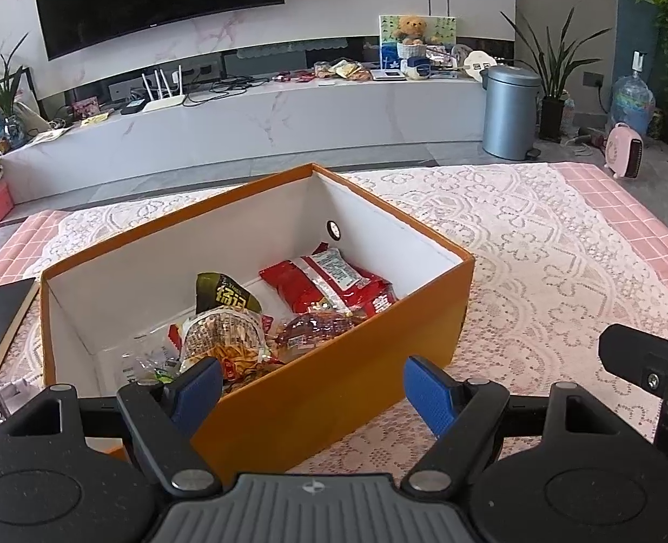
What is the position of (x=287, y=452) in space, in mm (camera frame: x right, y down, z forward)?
(-31, 125, 258)

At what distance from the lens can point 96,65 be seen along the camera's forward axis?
5.234 ft

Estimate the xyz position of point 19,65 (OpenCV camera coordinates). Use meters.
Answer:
(-1.673, -1.115, 1.463)

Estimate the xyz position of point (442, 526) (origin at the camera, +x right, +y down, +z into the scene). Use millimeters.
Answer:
(18, 41, 54)

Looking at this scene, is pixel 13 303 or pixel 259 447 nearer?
pixel 259 447

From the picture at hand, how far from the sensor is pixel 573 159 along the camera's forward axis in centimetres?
167.8

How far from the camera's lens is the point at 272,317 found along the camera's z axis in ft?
1.24

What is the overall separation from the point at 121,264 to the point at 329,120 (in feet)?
5.08

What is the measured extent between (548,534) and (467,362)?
31.4cm

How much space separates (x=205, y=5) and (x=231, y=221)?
163.0 centimetres

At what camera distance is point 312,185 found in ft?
1.38

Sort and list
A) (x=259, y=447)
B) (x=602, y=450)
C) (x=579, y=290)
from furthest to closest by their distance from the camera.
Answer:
(x=579, y=290) > (x=259, y=447) > (x=602, y=450)

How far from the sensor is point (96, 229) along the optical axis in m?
0.57

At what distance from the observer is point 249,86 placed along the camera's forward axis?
1.72 metres

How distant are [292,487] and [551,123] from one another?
89.85 inches

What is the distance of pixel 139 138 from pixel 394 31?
4.291 feet

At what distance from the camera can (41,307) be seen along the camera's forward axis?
25.5 cm

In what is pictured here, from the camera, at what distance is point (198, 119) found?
1635 mm

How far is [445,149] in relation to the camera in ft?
5.83

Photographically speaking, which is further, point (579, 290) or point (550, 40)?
point (550, 40)

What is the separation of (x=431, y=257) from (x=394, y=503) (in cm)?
26.8

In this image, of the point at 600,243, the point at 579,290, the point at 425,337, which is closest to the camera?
the point at 425,337

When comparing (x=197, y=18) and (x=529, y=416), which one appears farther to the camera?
(x=197, y=18)
